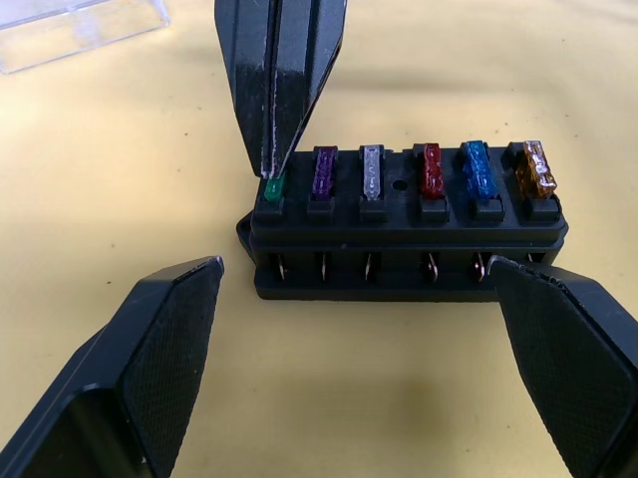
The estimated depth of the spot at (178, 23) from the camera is 24.3 centimeters.
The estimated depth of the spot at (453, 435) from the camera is 10.4 centimeters.
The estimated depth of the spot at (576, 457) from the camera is 6.7 centimeters.
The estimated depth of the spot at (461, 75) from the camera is 19.7 centimeters.
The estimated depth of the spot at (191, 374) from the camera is 8.0 centimeters.
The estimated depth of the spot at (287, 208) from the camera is 11.8 centimeters.
